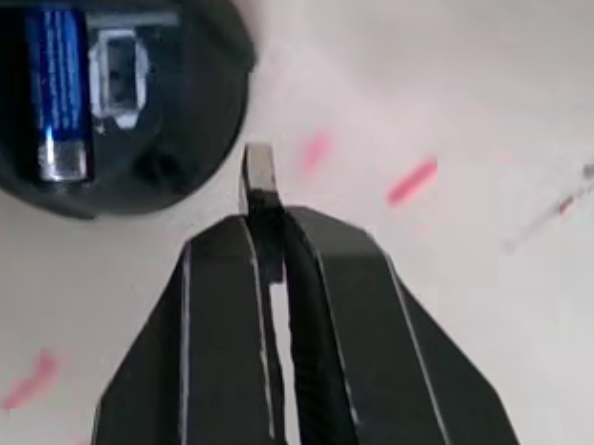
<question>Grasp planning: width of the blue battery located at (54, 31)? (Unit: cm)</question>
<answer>1.0 cm</answer>
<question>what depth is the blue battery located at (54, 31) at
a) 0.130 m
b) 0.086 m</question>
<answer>a</answer>
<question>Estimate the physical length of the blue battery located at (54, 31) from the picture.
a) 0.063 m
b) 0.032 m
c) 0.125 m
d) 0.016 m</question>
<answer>b</answer>
